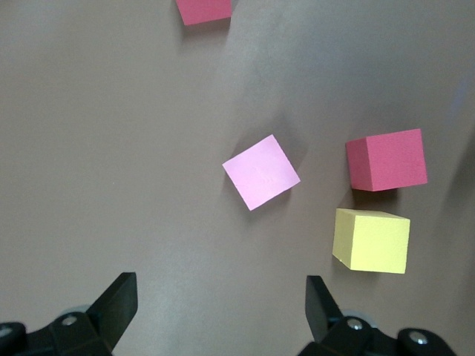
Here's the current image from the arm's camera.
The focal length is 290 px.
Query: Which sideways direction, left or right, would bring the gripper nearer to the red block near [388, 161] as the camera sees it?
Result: right
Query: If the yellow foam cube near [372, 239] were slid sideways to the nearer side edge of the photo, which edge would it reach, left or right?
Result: right
